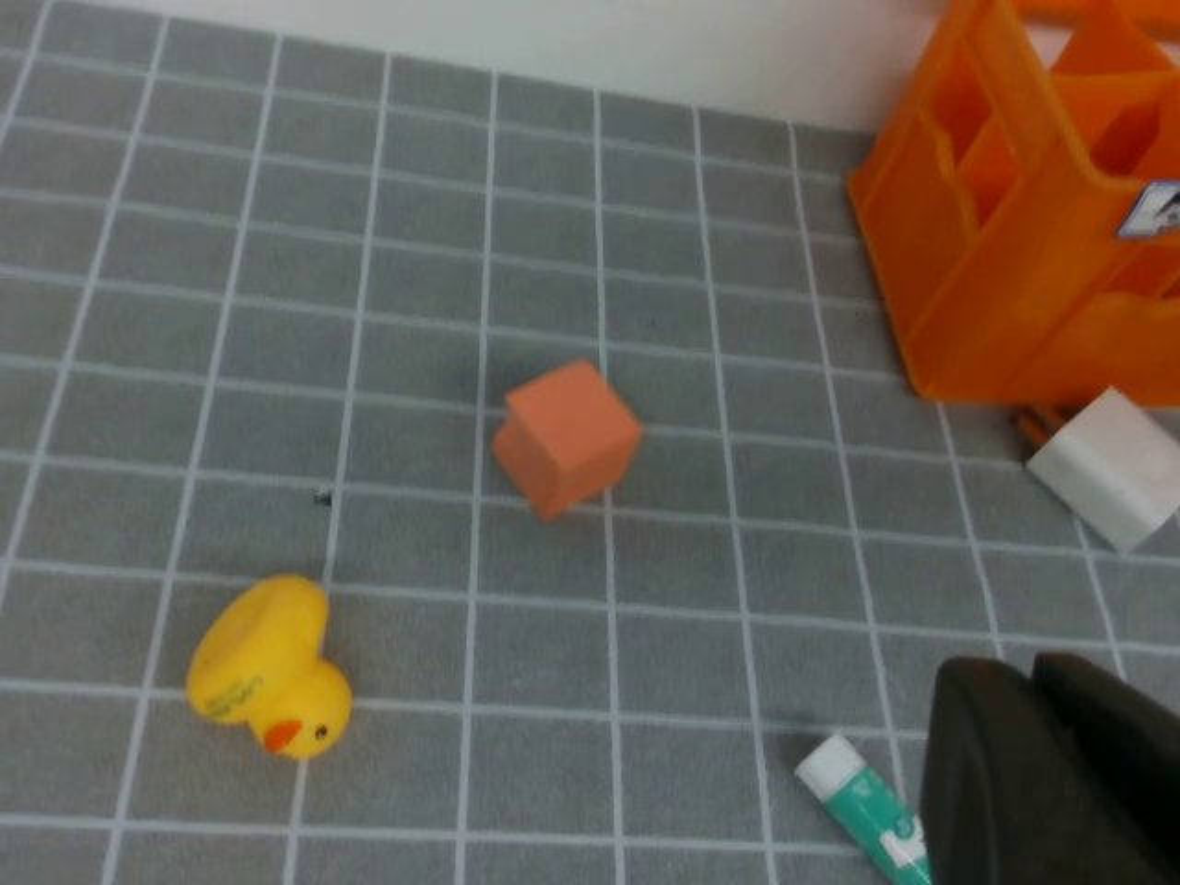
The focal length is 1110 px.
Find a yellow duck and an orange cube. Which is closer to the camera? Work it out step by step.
Yellow duck: pixel (260, 673), depth ≈ 31.3 cm
Orange cube: pixel (566, 441), depth ≈ 38.2 cm
Compare the depths: 31.3 < 38.2
Closer: yellow duck
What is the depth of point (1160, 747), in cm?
9.1
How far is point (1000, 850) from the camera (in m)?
0.078
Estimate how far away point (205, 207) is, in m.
0.457
